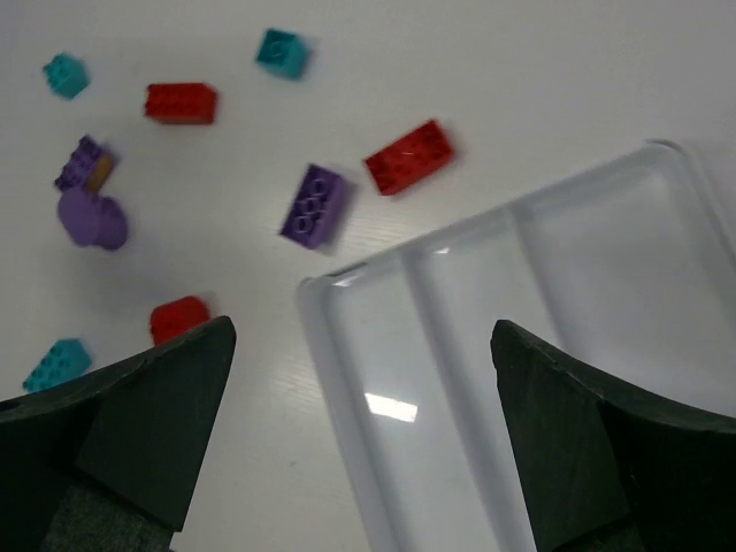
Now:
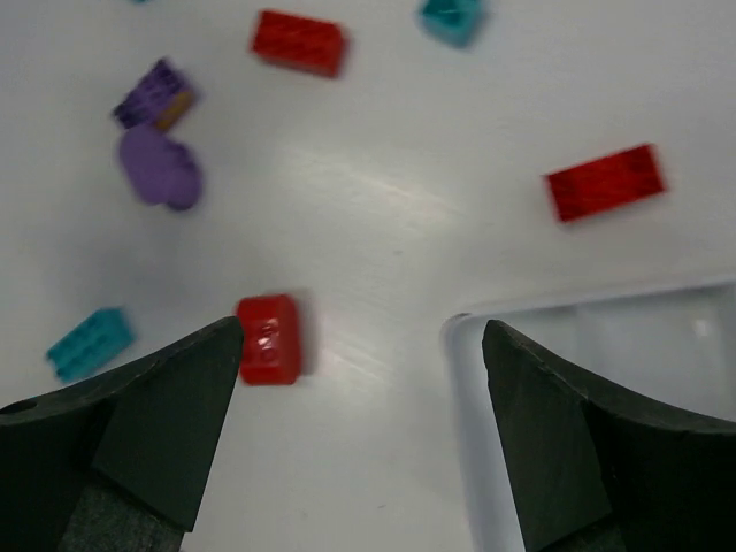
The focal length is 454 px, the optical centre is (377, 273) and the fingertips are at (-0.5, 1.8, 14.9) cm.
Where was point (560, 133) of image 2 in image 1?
[374, 127]
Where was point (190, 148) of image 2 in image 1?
[115, 200]
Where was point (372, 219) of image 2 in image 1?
[251, 225]
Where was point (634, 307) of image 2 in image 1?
[448, 251]
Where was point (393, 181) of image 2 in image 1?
[263, 192]
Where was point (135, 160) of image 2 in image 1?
[70, 215]
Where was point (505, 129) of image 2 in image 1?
[333, 133]
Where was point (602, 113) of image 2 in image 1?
[402, 104]
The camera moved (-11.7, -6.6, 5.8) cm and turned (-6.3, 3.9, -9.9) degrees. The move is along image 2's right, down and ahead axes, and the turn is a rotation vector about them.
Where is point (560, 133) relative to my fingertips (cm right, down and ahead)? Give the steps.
Same point in image 1: (374, 127)
Lens distortion: small
Without the rotation = (374, 127) rotated by (6.3, -3.9, 9.9) degrees = (373, 69)
Disparity in x = 373 - 560 = -187 px
Pixels from centre = 373 - 377 = -4 px
Depth = (focal length * move right - pixels from centre * move ahead) / disparity = (454 * (-11.7) - (-4) * 5.8) / (-187) = (-5311.8 - (-23.2)) / (-187) = -5288.6 / (-187) = 28.3 cm
Right of the camera = (x - centre x) * depth / focal length = (560 - 377) * 28.3 / 454 = 11.4 cm
Down from the camera = (y - centre y) * depth / focal length = (133 - 273) * 28.3 / 454 = -8.7 cm
From the fingertips = (right, down, depth) - fingertips = (11.4, -8.7, 28.3) - (-0.5, 1.8, 14.9) = (11.9, -10.5, 13.4) cm
Would closing now pinch that exact spot? no
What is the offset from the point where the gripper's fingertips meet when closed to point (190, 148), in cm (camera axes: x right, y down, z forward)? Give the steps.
Same point in image 1: (115, 200)
Lens distortion: small
Without the rotation = (115, 200) rotated by (6.3, -3.9, 9.9) degrees = (86, 93)
Disparity in x = 86 - 190 = -104 px
Pixels from centre = 86 - 377 = -291 px
Depth = (focal length * move right - pixels from centre * move ahead) / disparity = (454 * (-11.7) - (-291) * 5.8) / (-104) = (-5311.8 - (-1687.8)) / (-104) = -3624 / (-104) = 34.8 cm
Right of the camera: about -14.5 cm
Down from the camera: about -9.7 cm
From the fingertips = (right, down, depth) - fingertips = (-14.5, -9.7, 34.8) - (-0.5, 1.8, 14.9) = (-14.0, -11.5, 19.9) cm
Would closing now pinch that exact spot? no
